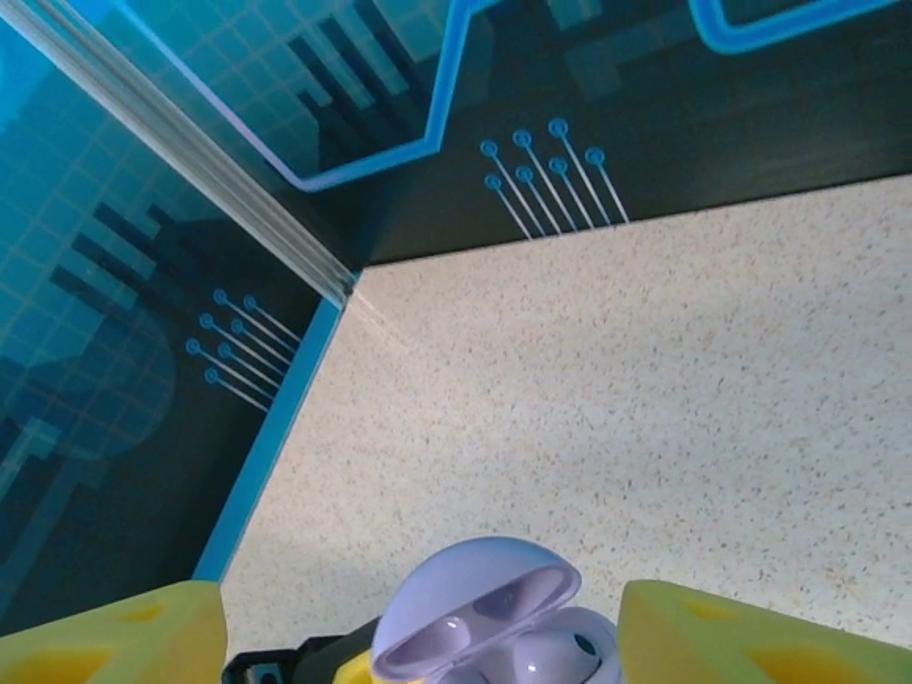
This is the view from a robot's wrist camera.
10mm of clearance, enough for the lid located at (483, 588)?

no

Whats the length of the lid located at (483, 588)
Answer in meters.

roughly 0.042m

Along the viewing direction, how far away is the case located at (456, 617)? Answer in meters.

roughly 0.127m

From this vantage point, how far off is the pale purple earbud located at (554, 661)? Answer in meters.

roughly 0.118m

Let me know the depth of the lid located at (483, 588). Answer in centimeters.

roughly 12.0cm

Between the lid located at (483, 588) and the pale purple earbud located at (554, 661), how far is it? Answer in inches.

roughly 0.8in

